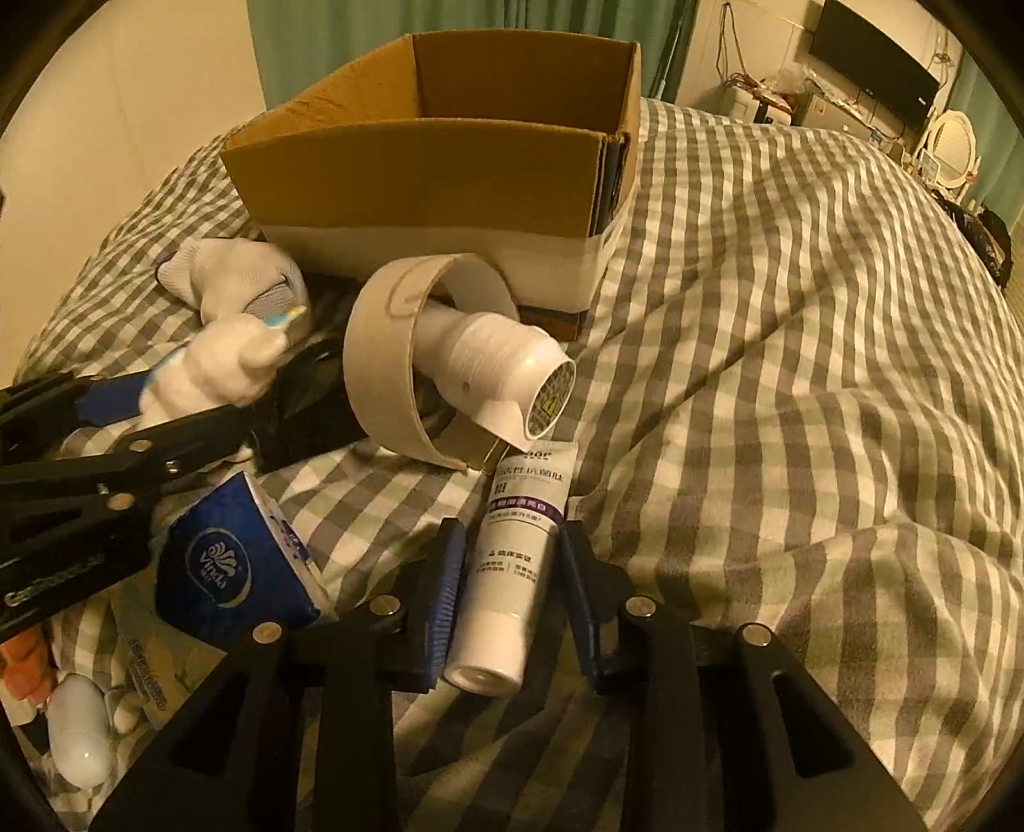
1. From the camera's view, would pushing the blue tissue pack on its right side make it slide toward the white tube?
no
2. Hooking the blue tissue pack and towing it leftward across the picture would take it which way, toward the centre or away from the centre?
away from the centre
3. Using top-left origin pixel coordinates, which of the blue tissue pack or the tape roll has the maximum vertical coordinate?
the blue tissue pack
